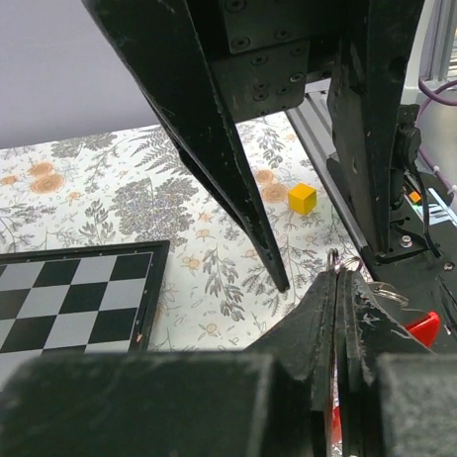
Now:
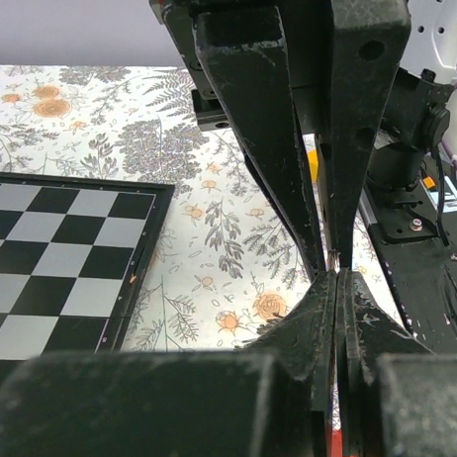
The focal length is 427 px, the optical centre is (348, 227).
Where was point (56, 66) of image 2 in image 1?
[47, 143]
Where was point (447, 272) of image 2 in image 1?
[442, 283]
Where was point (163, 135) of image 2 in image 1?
[154, 192]
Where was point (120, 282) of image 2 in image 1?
[127, 342]
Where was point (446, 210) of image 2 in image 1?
[434, 221]
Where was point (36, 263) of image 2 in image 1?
[47, 336]
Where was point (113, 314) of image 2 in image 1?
hidden
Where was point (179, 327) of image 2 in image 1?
hidden
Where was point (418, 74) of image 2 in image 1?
hidden
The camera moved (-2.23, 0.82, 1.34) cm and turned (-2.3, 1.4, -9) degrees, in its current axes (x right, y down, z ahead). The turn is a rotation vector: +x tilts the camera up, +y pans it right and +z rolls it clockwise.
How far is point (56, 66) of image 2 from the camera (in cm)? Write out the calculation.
Match in image 1: (47, 143)
Lens distortion: small
With the camera's turn undone = (47, 143) rotated by (2.3, -1.4, 9) degrees = (47, 75)
Shift in x = 47 - 56 = -9 px, too small to triangulate
Depth ~ 59.4 cm
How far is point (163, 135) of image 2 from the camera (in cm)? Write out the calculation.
Match in image 1: (154, 192)
Lens distortion: small
With the camera's turn undone = (154, 192) rotated by (2.3, -1.4, 9) degrees = (150, 143)
Shift in x = 150 - 163 = -13 px
Pixels from centre = 150 - 348 = -198 px
Depth = (focal length * move right - pixels from centre * move ahead) / shift = (427 * (-2.23) - (-198) * 1.34) / (-13) = (-952.21 - (-265.32)) / (-13) = -686.89 / (-13) = 52.8 cm
